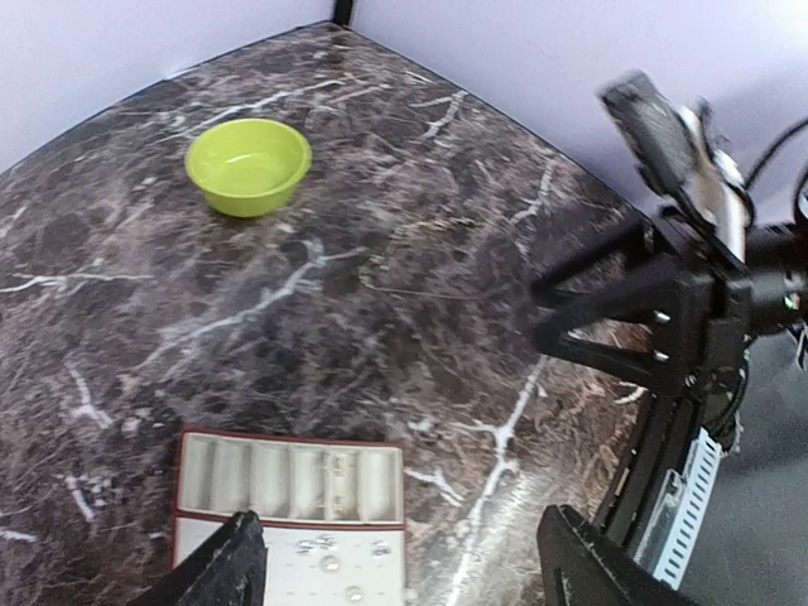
the lime-green plastic bowl at x=248, y=163 relative to the jaws, all three axes please
Answer in a sentence. The displacement from the fingertips to the lime-green plastic bowl at x=248, y=163 in the end-effector frame is 15.3 cm to the left, 5.2 cm up and 36.9 cm forward.
